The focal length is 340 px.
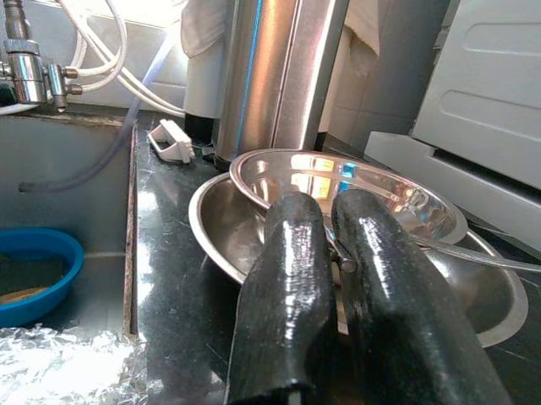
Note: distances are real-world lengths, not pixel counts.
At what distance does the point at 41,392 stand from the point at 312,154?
21.7 cm

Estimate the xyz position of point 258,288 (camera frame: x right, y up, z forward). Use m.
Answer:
(-0.002, -0.017, 0.061)

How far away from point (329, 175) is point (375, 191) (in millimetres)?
37

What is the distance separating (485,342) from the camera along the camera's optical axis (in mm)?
136

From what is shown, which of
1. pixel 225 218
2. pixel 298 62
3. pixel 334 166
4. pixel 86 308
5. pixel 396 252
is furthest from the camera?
pixel 86 308

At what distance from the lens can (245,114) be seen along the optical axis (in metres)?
0.330

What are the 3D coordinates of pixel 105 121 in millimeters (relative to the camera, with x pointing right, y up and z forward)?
(-228, 102, 456)

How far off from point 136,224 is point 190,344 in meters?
0.111

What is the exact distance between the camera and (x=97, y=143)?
46.4 centimetres

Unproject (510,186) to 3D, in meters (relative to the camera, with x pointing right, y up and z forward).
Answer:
(0.275, 0.009, 0.380)

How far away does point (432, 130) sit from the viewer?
1.559 ft

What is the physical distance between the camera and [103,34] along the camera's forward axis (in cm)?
45.6

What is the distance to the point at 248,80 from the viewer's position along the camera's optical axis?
1.051 ft

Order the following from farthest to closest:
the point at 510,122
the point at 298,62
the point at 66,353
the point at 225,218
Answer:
1. the point at 510,122
2. the point at 298,62
3. the point at 225,218
4. the point at 66,353

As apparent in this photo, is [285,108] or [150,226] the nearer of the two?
[150,226]

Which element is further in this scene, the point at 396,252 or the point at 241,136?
the point at 241,136

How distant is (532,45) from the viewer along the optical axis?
36.8 centimetres

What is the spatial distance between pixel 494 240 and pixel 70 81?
437 mm

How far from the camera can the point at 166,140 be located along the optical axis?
37.6 centimetres

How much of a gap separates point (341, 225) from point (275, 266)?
2.5 centimetres

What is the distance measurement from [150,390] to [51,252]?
442 mm

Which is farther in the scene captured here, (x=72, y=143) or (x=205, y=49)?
(x=72, y=143)

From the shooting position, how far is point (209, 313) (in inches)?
6.48
